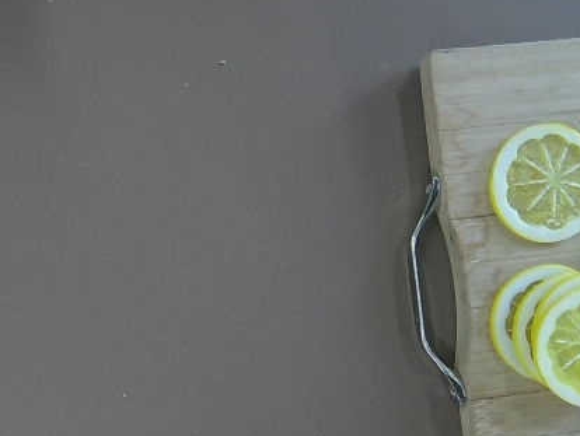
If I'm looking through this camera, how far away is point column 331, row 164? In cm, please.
Somewhere near 33.7 centimeters.
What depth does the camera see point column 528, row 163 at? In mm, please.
It's roughly 329 millimeters from the lens.
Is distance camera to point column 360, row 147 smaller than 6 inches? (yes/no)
no
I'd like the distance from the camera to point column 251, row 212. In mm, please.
The camera is 330 millimeters from point column 251, row 212.
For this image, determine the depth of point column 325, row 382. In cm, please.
33.1 centimeters from the camera.
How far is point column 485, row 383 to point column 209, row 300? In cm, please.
About 14.2 centimeters, straight-line.
